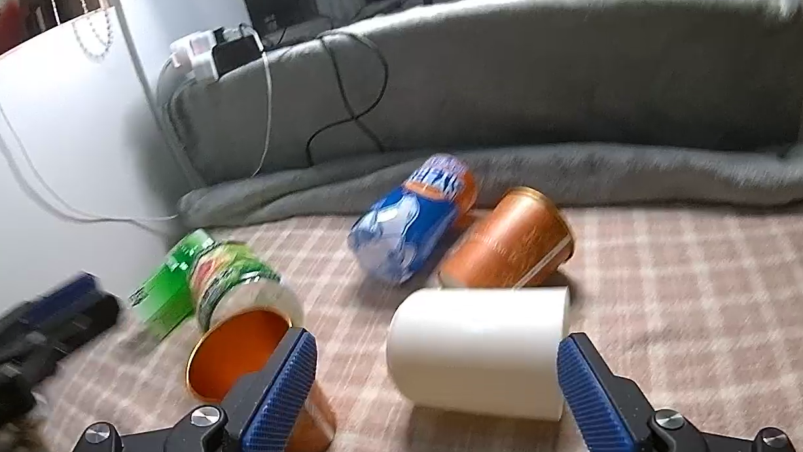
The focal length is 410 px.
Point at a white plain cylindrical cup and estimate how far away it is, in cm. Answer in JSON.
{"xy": [480, 351], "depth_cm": 19.5}
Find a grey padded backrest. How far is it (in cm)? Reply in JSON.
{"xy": [614, 64], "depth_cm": 33.2}
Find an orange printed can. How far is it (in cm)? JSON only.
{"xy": [523, 242], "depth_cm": 26.9}
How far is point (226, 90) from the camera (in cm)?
46.3
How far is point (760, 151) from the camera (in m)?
0.314
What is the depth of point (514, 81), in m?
0.371
